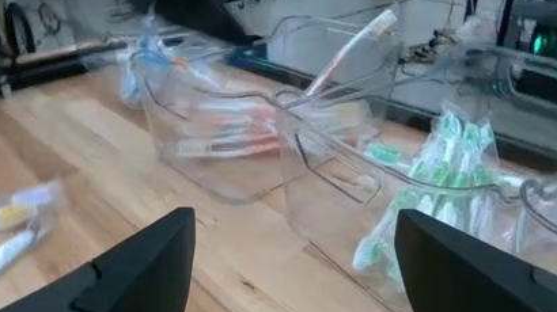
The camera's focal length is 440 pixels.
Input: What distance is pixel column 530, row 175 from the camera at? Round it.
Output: 43 centimetres
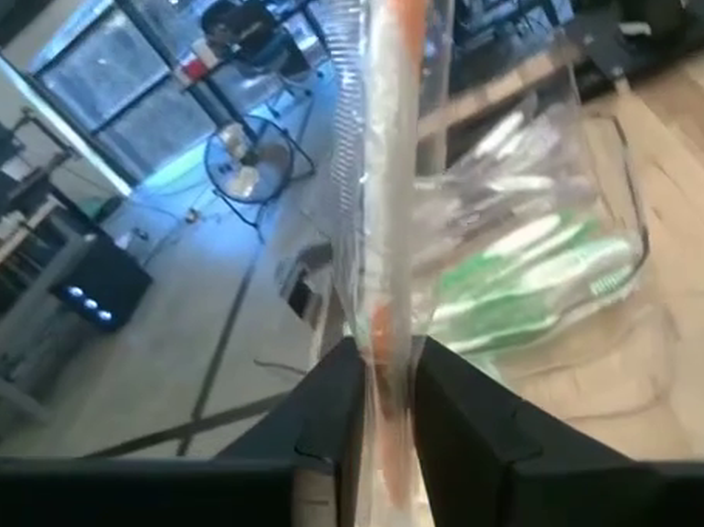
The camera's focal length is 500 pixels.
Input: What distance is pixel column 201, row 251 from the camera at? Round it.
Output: 357 centimetres
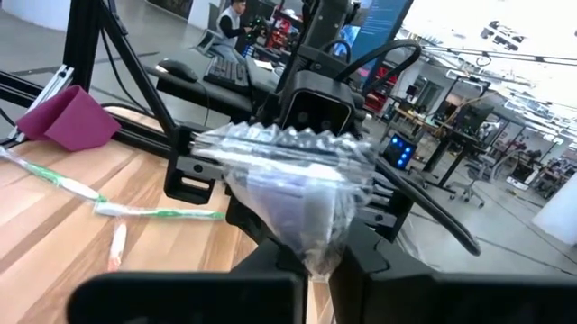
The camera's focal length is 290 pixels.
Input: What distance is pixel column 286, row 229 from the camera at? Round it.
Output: 8 centimetres
